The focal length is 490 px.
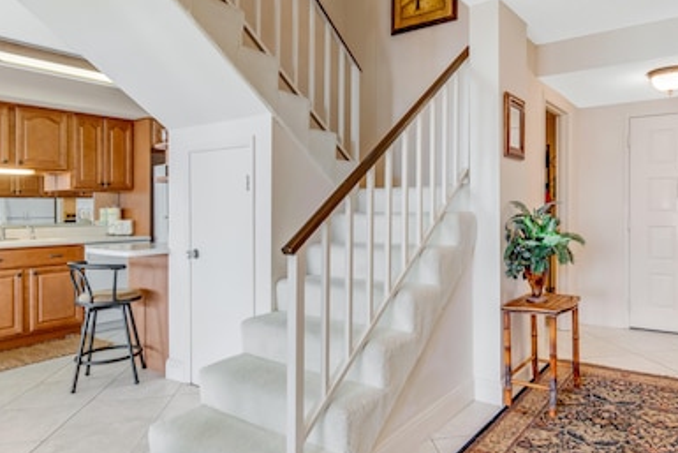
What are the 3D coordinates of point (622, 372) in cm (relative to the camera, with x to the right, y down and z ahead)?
(198, 102, 318)

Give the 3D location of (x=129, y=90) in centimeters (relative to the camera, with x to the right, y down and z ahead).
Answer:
(-133, -90, 348)

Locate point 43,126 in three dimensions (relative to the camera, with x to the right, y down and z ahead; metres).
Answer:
(-2.74, -0.97, 5.19)

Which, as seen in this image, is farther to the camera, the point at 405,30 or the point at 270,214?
the point at 405,30

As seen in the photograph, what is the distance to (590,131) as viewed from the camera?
14.6ft

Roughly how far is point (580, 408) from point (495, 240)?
107cm

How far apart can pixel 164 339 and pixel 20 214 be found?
8.65 feet

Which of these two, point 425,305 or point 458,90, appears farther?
point 458,90

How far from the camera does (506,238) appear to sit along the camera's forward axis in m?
2.90

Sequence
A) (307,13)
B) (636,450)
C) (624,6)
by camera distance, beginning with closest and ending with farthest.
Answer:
(636,450) < (624,6) < (307,13)

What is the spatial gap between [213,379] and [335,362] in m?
0.59

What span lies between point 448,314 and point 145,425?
1.75 m

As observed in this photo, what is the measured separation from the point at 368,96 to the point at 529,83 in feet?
4.56

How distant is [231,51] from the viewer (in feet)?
8.93

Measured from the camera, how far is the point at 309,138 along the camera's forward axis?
3.20 metres

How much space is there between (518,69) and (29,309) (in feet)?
14.9

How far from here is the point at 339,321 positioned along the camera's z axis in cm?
257

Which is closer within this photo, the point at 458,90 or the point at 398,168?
the point at 458,90

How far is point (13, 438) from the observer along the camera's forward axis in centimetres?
290

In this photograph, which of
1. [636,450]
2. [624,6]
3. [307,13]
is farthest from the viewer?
[307,13]

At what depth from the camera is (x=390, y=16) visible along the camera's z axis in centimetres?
416

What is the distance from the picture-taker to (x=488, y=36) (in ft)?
9.36

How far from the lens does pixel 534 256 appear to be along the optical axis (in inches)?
109
